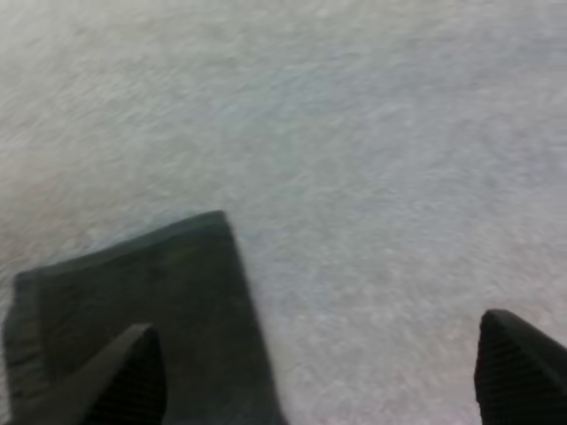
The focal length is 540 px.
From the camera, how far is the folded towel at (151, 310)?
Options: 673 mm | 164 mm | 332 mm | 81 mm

332 mm

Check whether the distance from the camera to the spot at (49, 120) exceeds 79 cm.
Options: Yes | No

No

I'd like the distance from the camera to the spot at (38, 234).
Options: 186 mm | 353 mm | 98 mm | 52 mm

353 mm

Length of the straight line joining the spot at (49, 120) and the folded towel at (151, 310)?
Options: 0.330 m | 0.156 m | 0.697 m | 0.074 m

0.156 m

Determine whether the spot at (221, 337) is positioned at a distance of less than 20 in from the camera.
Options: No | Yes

Yes

